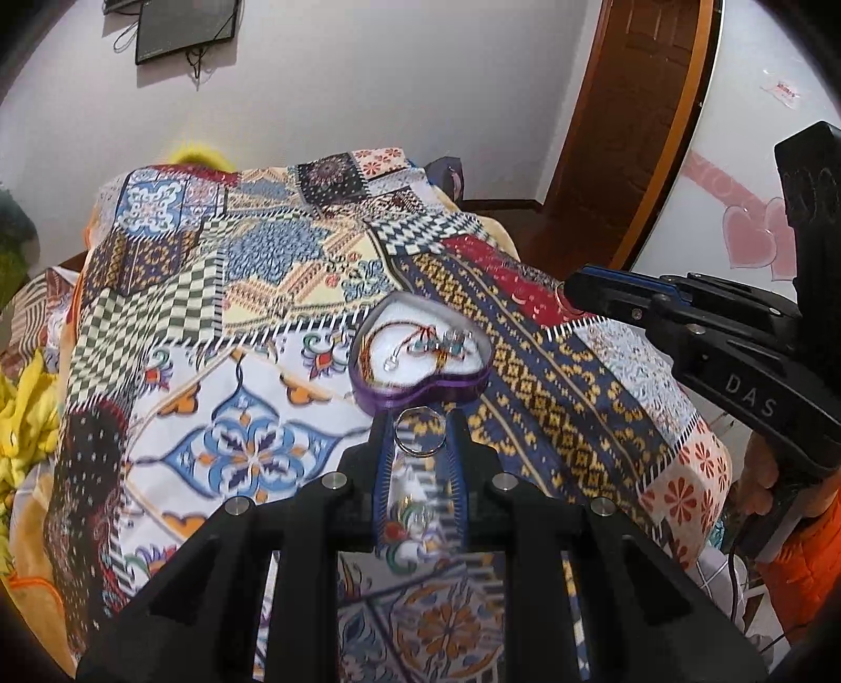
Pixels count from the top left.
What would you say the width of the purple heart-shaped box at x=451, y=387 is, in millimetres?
About 99mm.
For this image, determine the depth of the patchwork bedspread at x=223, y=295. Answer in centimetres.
About 26.2cm.
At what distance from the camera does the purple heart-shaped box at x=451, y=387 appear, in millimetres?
About 215mm.
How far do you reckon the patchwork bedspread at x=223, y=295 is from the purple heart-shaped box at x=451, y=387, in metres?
About 0.225m.
